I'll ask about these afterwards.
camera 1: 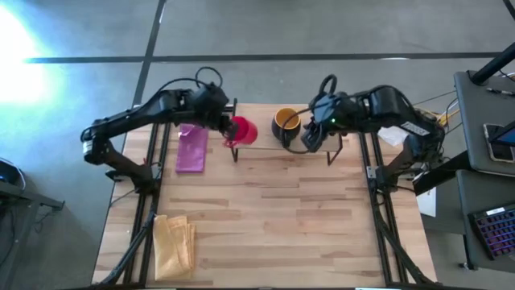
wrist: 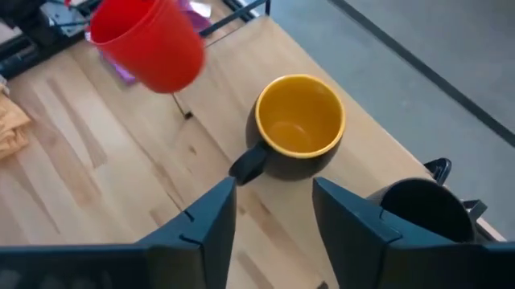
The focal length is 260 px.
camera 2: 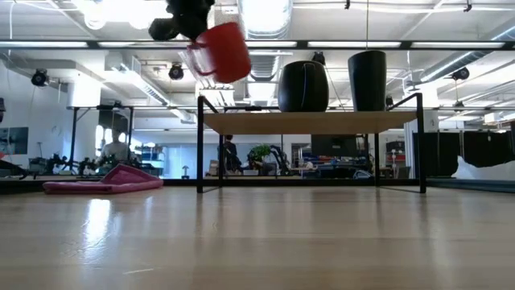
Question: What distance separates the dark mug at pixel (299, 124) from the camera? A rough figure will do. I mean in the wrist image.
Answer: 0.3 m

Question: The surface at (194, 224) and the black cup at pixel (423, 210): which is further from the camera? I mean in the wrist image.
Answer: The black cup at pixel (423, 210)

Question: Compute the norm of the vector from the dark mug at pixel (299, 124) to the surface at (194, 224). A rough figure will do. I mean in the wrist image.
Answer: 0.3 m

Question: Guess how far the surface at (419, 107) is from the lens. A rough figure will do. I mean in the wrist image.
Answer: 1.5 m

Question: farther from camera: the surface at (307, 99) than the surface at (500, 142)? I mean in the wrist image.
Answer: No

